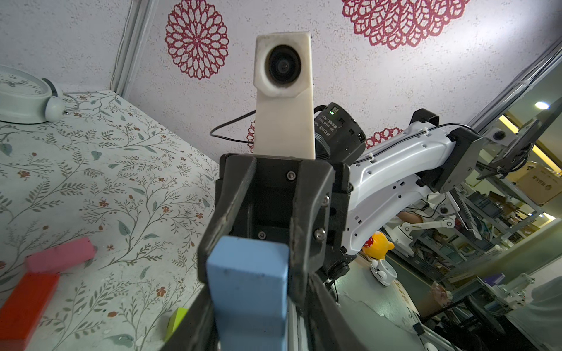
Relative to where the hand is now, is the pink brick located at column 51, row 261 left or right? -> left
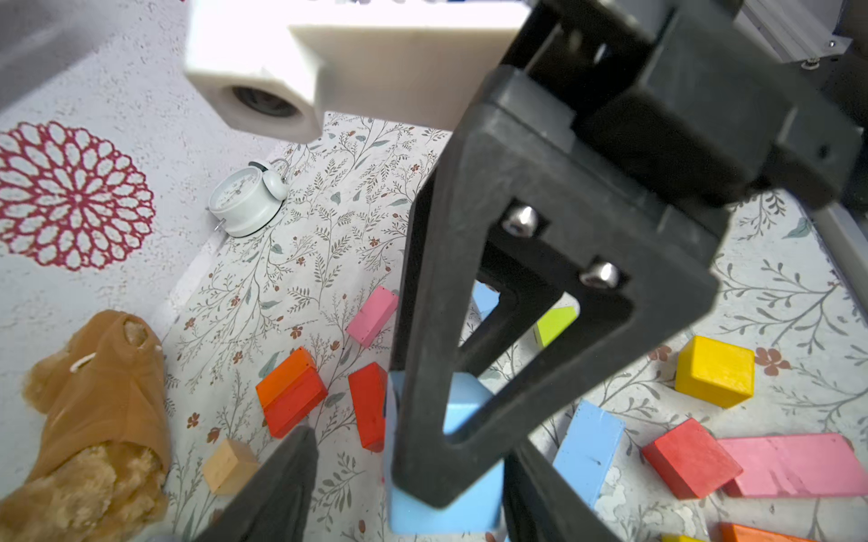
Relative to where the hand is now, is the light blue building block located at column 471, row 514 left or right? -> right
